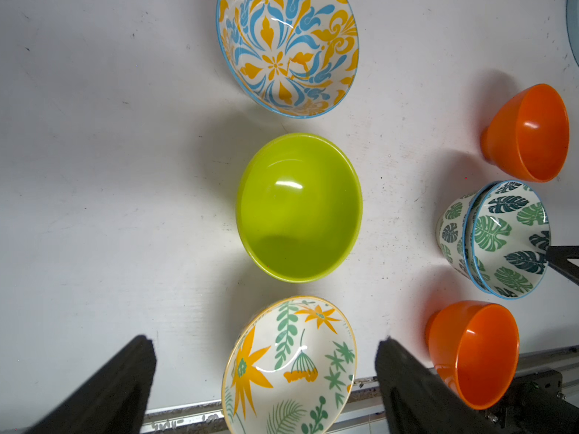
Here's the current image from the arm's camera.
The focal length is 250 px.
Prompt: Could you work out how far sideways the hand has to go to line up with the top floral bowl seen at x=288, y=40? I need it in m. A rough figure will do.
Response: Right by 0.02 m

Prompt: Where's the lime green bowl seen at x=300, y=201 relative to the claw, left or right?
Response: Right

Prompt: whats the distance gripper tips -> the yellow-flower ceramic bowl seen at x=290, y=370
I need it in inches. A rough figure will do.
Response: 7 in

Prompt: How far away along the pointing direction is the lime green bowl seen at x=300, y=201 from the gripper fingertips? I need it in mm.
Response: 158 mm

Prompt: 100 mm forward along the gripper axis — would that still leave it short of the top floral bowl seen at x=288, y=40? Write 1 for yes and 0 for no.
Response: 1

